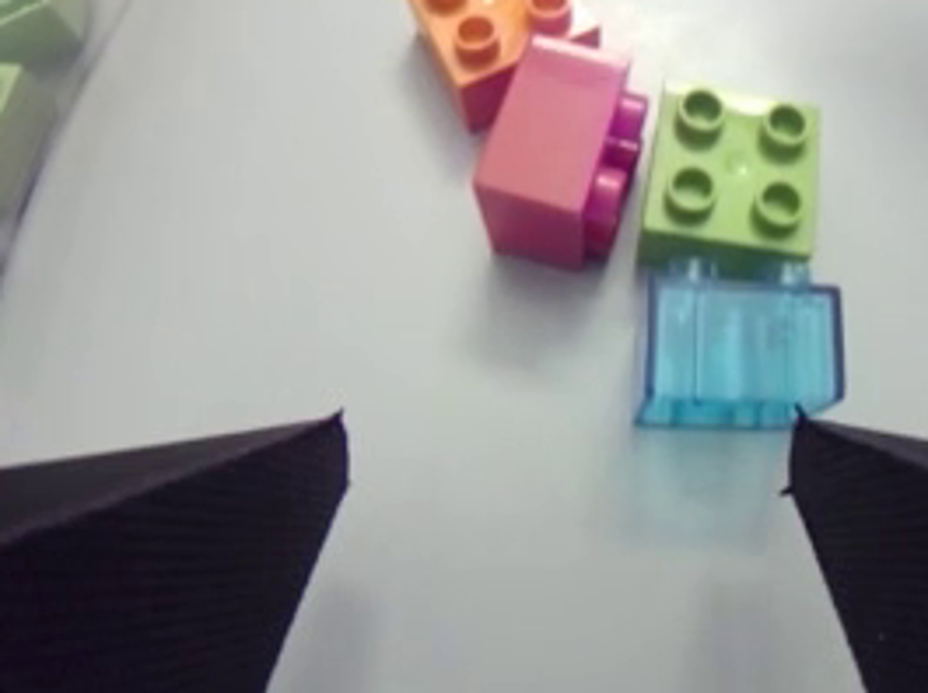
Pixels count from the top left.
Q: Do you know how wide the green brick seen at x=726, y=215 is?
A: In reality, the green brick seen at x=726, y=215 is 30 millimetres wide.
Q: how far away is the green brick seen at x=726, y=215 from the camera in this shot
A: The distance between the lens and the green brick seen at x=726, y=215 is 143 millimetres.
